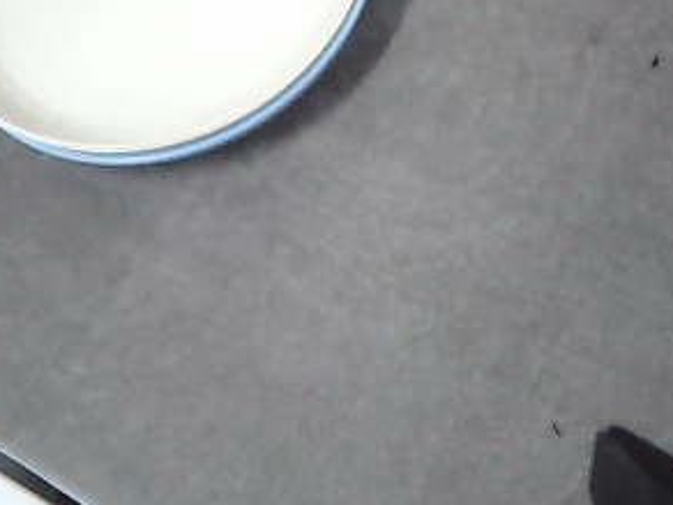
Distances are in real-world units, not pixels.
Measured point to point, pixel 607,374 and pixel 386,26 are 166 mm apart.
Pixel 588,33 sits 422 mm from the camera.
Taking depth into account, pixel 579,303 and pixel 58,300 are 202 mm apart.
